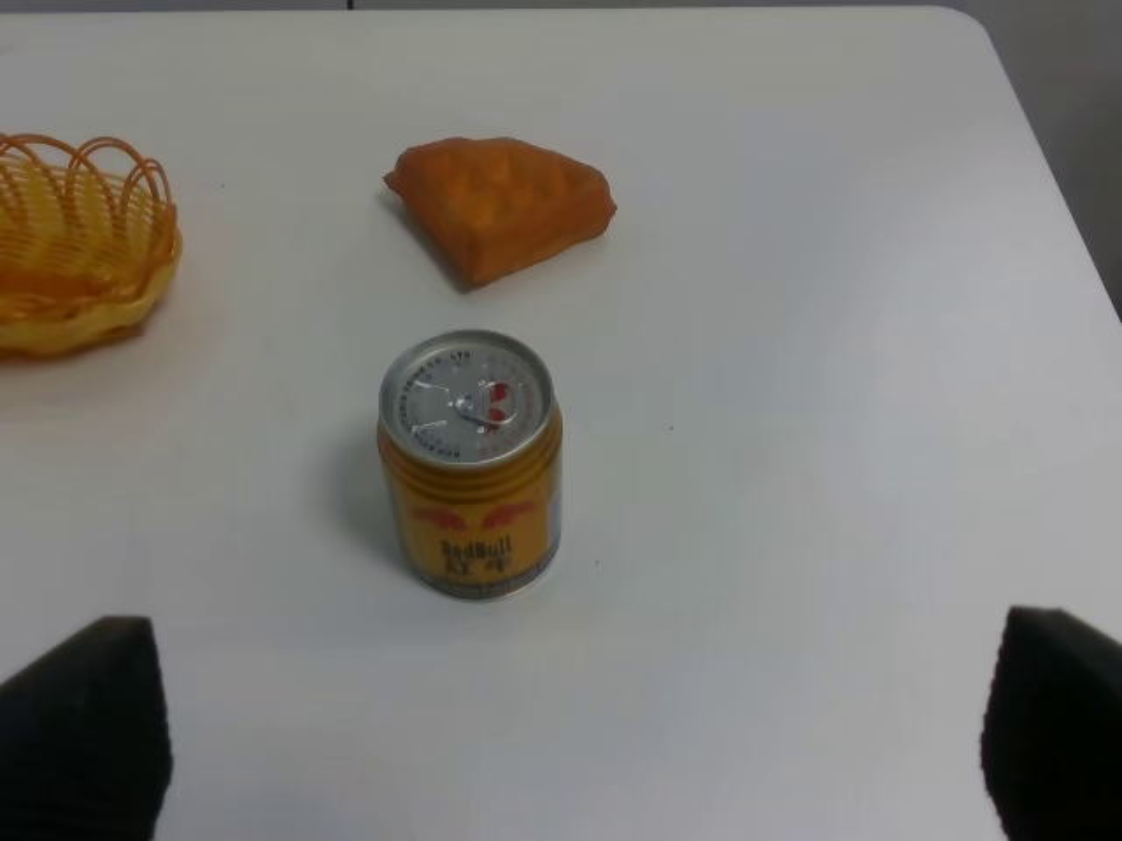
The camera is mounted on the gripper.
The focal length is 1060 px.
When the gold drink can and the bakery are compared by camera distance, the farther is the bakery.
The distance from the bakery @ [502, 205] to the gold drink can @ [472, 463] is 190 mm.
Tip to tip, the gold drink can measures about 103 mm.
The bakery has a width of 85 mm.
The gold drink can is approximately 61 mm in width.
